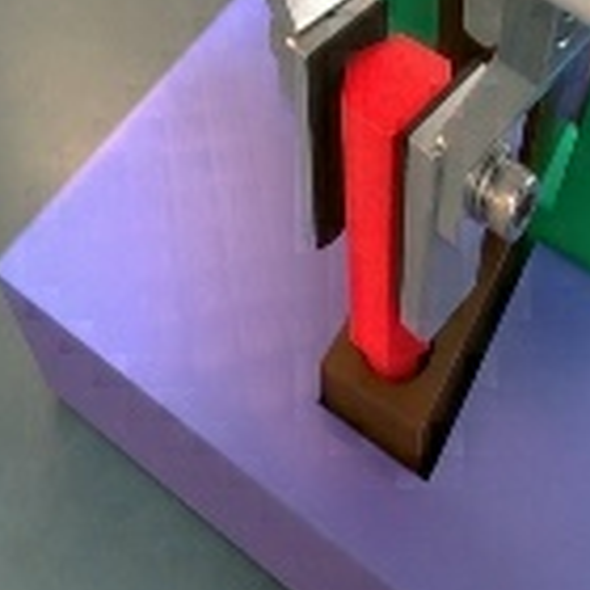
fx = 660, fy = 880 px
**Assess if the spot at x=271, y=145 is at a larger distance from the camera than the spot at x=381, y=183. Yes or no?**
yes

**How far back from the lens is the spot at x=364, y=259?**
approximately 0.149 meters

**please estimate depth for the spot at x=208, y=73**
approximately 0.239 meters

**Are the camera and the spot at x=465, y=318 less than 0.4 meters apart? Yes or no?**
yes

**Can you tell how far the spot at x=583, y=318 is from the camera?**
approximately 0.188 meters

